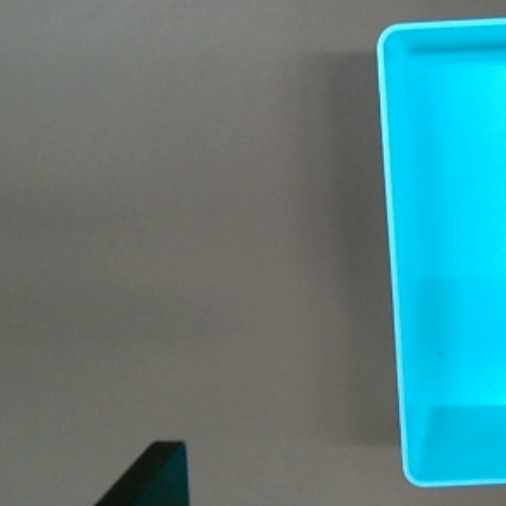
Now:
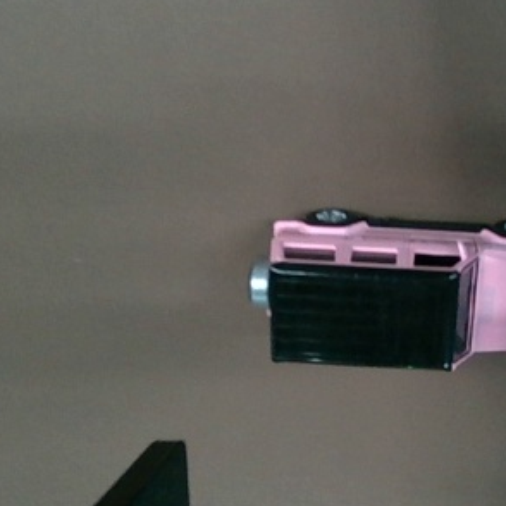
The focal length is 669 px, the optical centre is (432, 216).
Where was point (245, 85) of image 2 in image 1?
[248, 193]
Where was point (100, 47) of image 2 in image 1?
[177, 170]
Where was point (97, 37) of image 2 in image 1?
[176, 165]
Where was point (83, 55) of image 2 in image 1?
[167, 173]
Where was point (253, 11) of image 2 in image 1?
[255, 157]
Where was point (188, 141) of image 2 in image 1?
[216, 219]
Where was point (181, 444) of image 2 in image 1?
on the gripper
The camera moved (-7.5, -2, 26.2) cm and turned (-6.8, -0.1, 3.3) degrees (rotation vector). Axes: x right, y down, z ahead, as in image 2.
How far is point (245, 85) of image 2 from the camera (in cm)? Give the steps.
In image 1: (248, 193)
Lens distortion: small
Corrected for the turn = (248, 193) rotated by (6.8, 0.1, -3.3) degrees = (244, 124)
Disparity in y = 124 - 85 = 39 px
Pixels from centre = 124 - 216 = -92 px
Depth = (focal length × move down - pixels from centre × move ahead) / disparity = (669 × (-2) - (-92) × 26.2) / 39 = (-1338 - (-2410.4)) / 39 = 1072.4 / 39 = 27.5 cm
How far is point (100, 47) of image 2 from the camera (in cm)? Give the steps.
In image 1: (177, 170)
Lens distortion: small
Corrected for the turn = (177, 170) rotated by (6.8, 0.1, -3.3) degrees = (170, 104)
Disparity in x = 170 - 100 = 70 px
Pixels from centre = 170 - 432 = -262 px
Depth = (focal length × move right - pixels from centre × move ahead) / disparity = (669 × (-7.5) - (-262) × 26.2) / 70 = (-5017.5 - (-6864.4)) / 70 = 1846.9 / 70 = 26.4 cm
